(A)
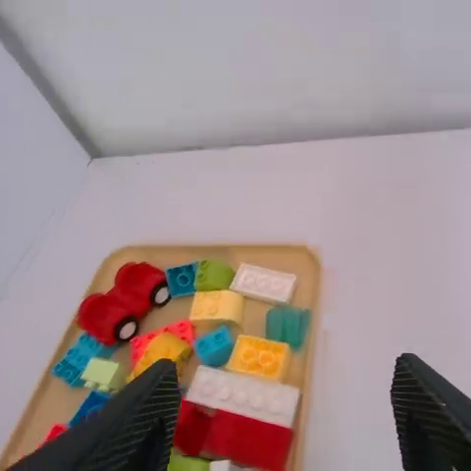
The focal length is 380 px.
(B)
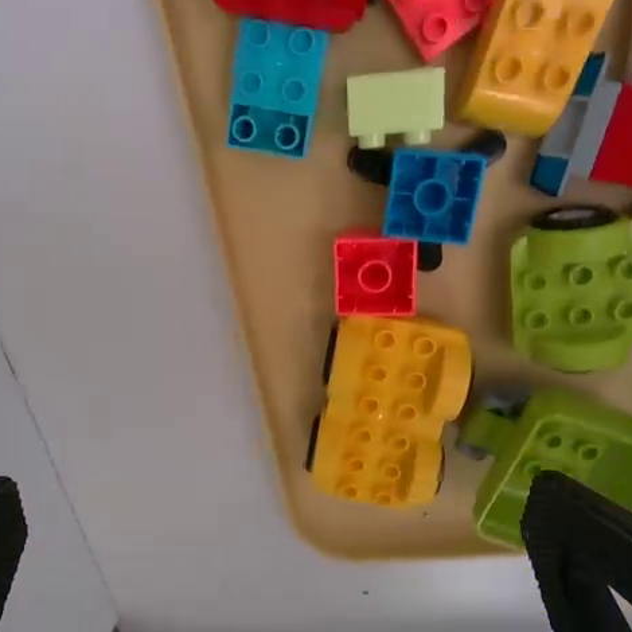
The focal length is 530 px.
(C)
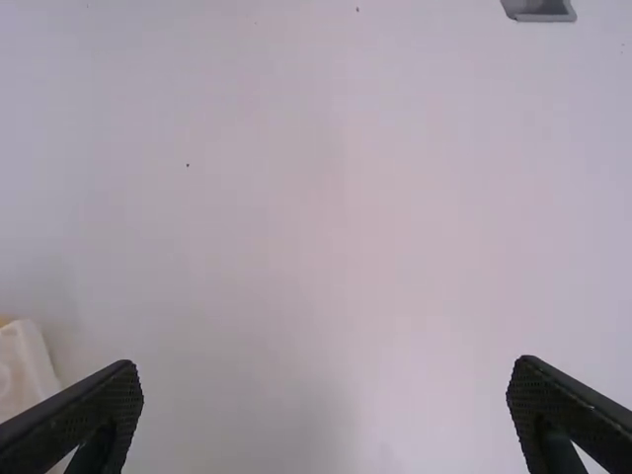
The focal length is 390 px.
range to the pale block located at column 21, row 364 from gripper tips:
12.2 cm
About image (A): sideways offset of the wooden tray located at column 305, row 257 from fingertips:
right: 2.3 cm
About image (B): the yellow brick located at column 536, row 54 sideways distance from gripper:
right: 8.7 cm
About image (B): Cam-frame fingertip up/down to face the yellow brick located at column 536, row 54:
up
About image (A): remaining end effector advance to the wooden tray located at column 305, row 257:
29.2 cm
